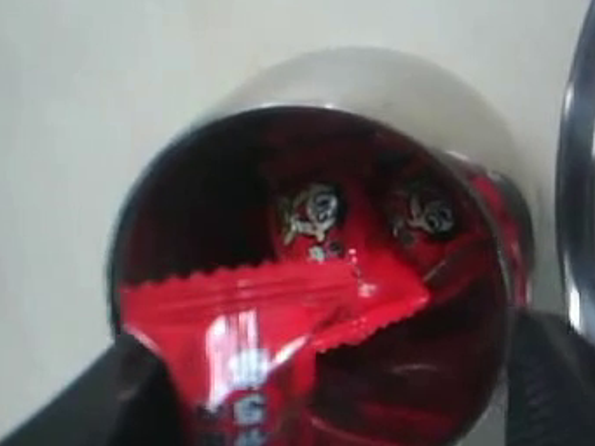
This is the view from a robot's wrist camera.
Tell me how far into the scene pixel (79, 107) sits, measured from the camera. Its depth is about 23 cm.
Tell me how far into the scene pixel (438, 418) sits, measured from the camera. Its depth is about 15 cm.
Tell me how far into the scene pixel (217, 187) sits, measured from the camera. Its depth is about 17 cm.
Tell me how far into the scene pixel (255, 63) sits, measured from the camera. Its depth is about 21 cm.
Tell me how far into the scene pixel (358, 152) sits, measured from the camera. Its depth is about 17 cm.
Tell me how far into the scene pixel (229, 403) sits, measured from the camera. Its depth is about 10 cm.
